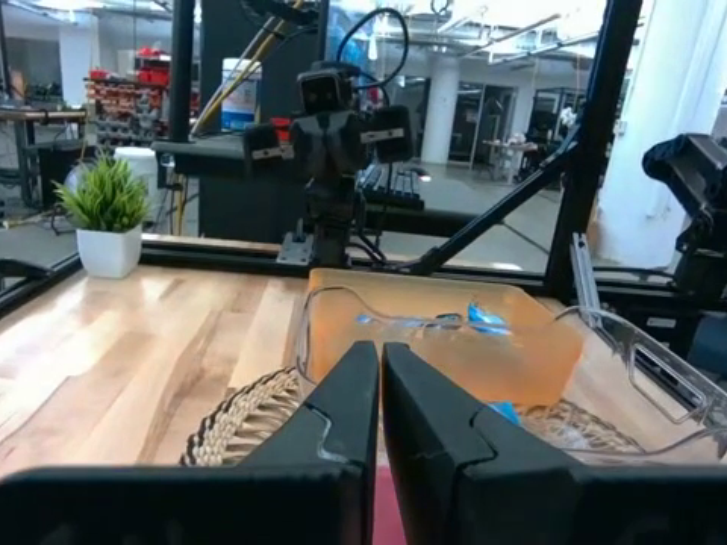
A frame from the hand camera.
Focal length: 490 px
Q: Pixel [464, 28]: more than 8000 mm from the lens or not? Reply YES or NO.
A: NO
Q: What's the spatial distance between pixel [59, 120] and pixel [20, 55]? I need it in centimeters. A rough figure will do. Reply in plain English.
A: As the crow flies, pixel [59, 120] to pixel [20, 55] is 56 cm.
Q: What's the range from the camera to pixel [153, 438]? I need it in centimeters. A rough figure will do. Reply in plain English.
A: In camera coordinates, pixel [153, 438] has a depth of 38 cm.
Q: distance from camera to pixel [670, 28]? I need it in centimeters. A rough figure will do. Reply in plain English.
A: The distance between the lens and pixel [670, 28] is 320 cm.
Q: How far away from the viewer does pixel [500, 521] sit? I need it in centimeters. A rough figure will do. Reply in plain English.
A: Pixel [500, 521] appears at a camera distance of 5 cm.
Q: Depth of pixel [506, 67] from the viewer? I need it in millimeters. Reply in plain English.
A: In this image, the depth of pixel [506, 67] is roughly 3698 mm.
